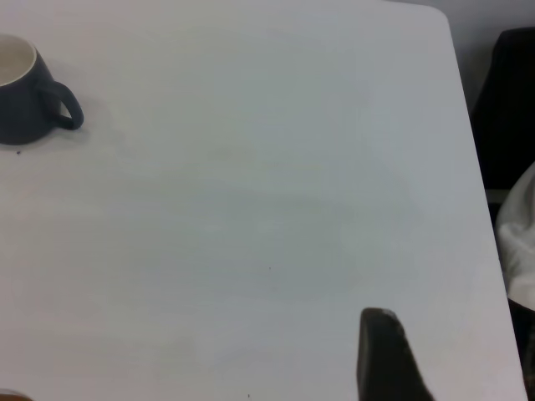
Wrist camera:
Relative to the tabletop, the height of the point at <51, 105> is 4.4 cm.
